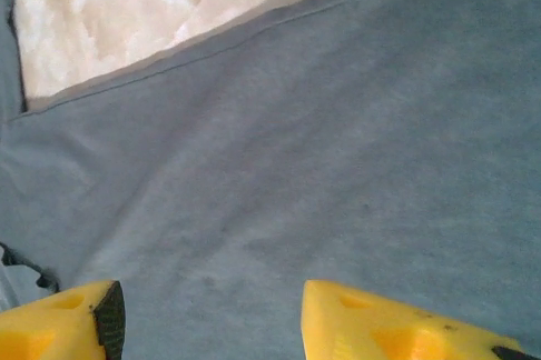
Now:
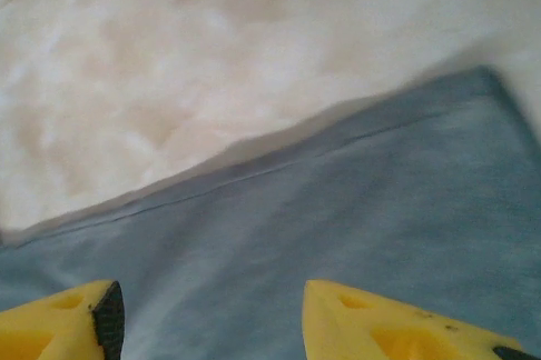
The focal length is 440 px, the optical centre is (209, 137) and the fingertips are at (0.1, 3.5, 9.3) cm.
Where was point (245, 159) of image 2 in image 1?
[288, 7]
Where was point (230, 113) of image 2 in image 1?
out of view
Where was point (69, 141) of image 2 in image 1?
[102, 0]
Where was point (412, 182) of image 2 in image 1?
[476, 23]
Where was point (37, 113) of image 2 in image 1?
out of view
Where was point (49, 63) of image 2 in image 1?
out of view
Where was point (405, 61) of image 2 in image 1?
out of view
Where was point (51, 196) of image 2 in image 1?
[81, 59]
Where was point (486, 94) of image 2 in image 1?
out of view
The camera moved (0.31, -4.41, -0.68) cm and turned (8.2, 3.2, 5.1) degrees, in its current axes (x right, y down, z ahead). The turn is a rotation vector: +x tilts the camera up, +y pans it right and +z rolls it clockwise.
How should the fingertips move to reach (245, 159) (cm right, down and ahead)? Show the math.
In image 1: (288, 7)
Lens distortion: small
Without the rotation = (288, 7) rotated by (-8.2, -3.2, -5.1) degrees = (252, 69)
Parallax in y = 69 - 159 = -90 px
Pixels from centre = 69 - 137 = -68 px
Depth = (focal length * move down - pixels from centre * move ahead) / parallax = (440 * (-4.41) - (-68) * (-0.68)) / (-90) = (-1940.4 - 46.24) / (-90) = -1986.64 / (-90) = 22.1 cm
Right of the camera = (x - centre x) * depth / focal length = (245 - 209) * 22.1 / 440 = 1.8 cm
Down from the camera = (y - centre y) * depth / focal length = (159 - 137) * 22.1 / 440 = 1.1 cm
From the fingertips = (right, down, depth) - fingertips = (1.8, 1.1, 22.1) - (0.1, 3.5, 9.3) = (1.7, -2.4, 12.8) cm
If I closed now, would that point be between the fingertips? no
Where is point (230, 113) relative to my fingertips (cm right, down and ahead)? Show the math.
In image 1: out of view, so can't triangulate
Depth by eye: about 22.1 cm
Right of the camera = (x - centre x) * depth / focal length = (230 - 209) * 22.1 / 440 = 1.1 cm
Down from the camera = (y - centre y) * depth / focal length = (113 - 137) * 22.1 / 440 = -1.2 cm
From the fingertips = (right, down, depth) - fingertips = (1.1, -1.2, 22.1) - (0.1, 3.5, 9.3) = (1.0, -4.7, 12.8) cm
If I closed now, would that point be between the fingertips? no
